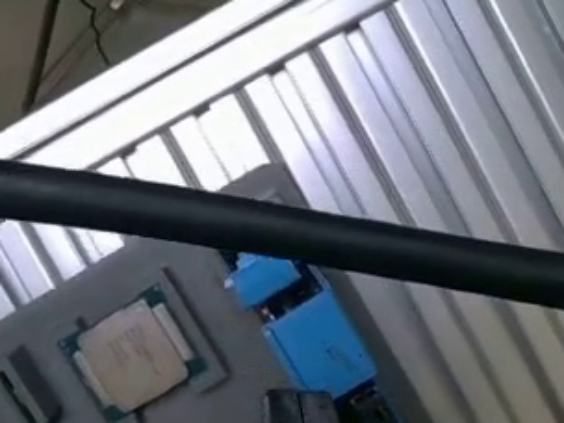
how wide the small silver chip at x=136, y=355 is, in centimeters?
4.9 cm
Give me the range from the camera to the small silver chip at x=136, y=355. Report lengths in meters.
0.329 m
